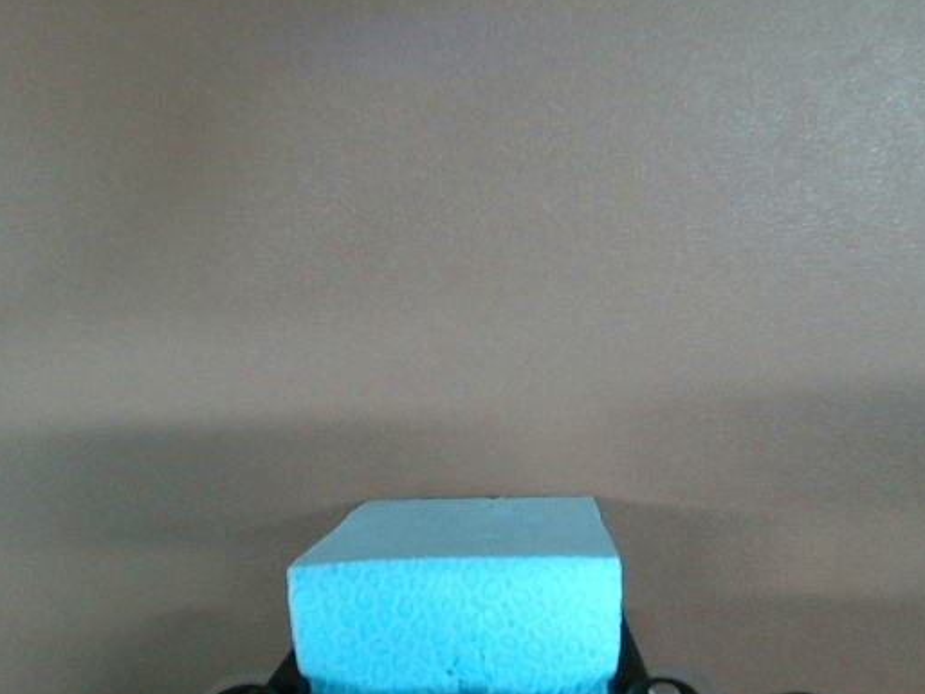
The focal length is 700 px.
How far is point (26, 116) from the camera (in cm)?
18.5
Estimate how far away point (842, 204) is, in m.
0.172
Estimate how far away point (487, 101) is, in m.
0.176
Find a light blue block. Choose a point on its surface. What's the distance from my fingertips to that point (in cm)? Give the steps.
Where the fingertips would meet: pixel (472, 624), depth ~ 16.4 cm
Light blue block: pixel (455, 624), depth ~ 12.1 cm
Ahead = object depth - fingertip depth = 12.1 - 16.4 = -4.3 cm
Right of the fingertips ~ 0.0 cm
Down from the fingertips ~ -1.5 cm
Total distance = sqrt(ahead**2 + right**2 + down**2) = sqrt((-4.3)**2 + 0.0**2 + (-1.5)**2) = 4.6 cm
